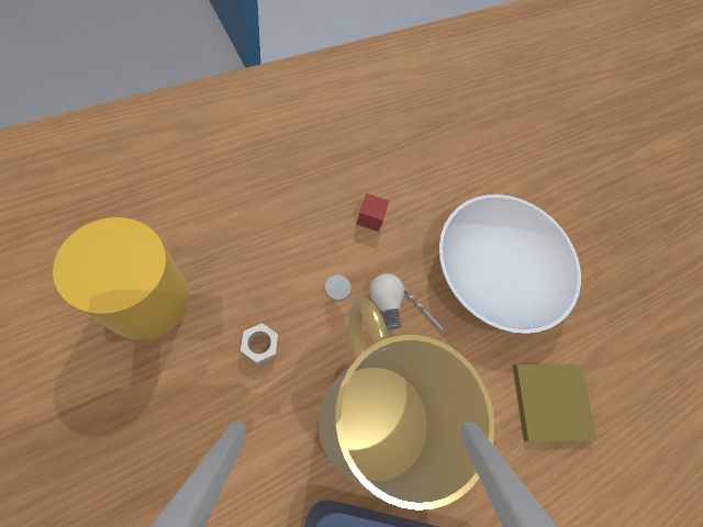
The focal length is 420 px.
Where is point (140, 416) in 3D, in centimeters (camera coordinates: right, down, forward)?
(-14.8, 10.8, 29.5)

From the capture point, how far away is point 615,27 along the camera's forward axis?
0.547 m

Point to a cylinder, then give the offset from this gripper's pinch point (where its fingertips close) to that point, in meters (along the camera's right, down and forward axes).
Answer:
[122, 278], offset (-0.139, -0.042, 0.128)

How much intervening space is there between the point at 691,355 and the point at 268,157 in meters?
0.427

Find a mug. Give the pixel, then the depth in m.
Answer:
[403,416], 0.319 m

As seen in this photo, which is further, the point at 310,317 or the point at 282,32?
the point at 282,32

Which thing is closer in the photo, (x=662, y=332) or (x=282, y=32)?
(x=662, y=332)

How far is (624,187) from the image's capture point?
1.463 feet

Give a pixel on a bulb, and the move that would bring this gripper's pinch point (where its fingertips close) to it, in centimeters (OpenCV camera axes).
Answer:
(388, 298), offset (2.8, -2.3, 20.5)

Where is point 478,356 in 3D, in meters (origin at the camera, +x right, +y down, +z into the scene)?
(0.106, 0.077, 0.350)

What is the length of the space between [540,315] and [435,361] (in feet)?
0.474

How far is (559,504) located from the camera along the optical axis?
12.46 inches

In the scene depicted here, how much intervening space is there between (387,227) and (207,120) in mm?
198

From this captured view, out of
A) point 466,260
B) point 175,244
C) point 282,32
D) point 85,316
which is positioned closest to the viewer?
point 85,316

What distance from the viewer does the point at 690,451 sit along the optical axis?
34.8 cm

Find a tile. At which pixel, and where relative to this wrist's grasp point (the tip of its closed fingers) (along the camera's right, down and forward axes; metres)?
[554, 403], offset (0.162, 0.062, 0.211)

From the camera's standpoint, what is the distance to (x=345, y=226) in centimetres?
37.7

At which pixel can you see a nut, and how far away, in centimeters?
(254,333), 31.8 centimeters

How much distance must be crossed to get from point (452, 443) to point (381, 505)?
79 mm

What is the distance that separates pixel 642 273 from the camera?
407 millimetres

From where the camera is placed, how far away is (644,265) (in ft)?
1.351

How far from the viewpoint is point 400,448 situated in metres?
0.310

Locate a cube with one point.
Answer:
[372,212]
